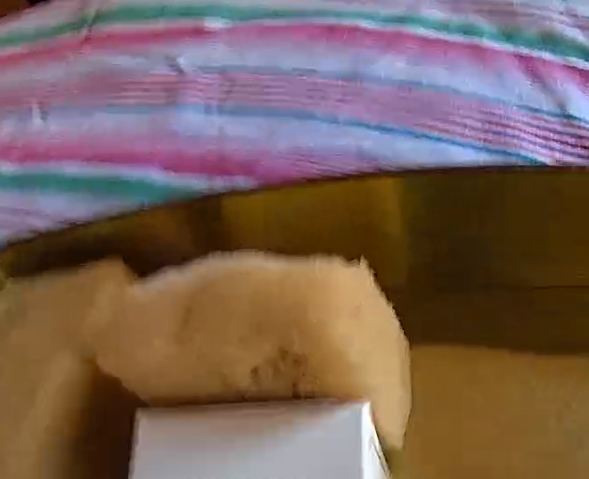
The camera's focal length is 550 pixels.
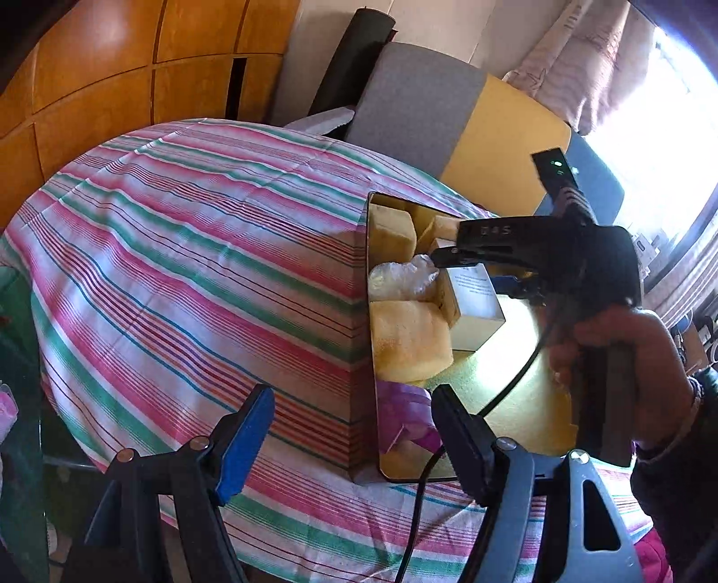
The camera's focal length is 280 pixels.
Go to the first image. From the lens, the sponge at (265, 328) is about 10 centimeters away.
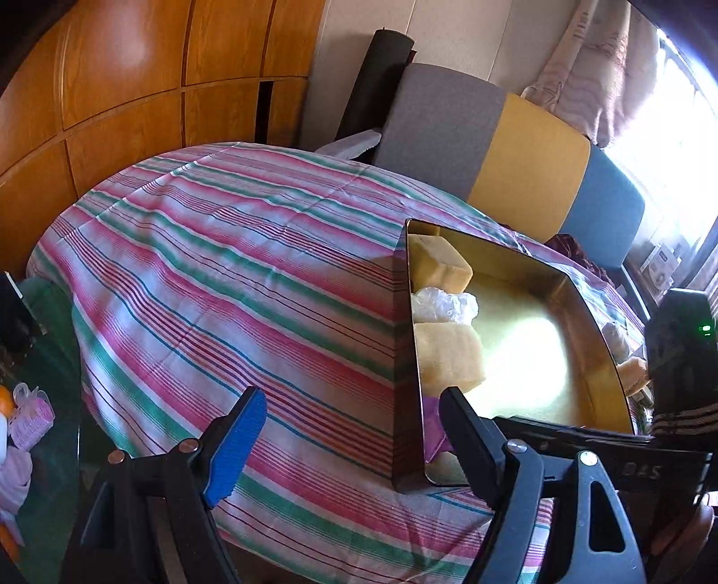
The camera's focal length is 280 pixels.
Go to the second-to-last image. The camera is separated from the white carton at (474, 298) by 22 centimeters.
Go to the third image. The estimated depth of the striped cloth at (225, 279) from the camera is 26 centimeters.
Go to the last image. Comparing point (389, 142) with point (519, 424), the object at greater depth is point (389, 142).
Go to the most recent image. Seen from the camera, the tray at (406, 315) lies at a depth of 22 centimeters.
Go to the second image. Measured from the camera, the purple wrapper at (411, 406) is 16 centimeters away.
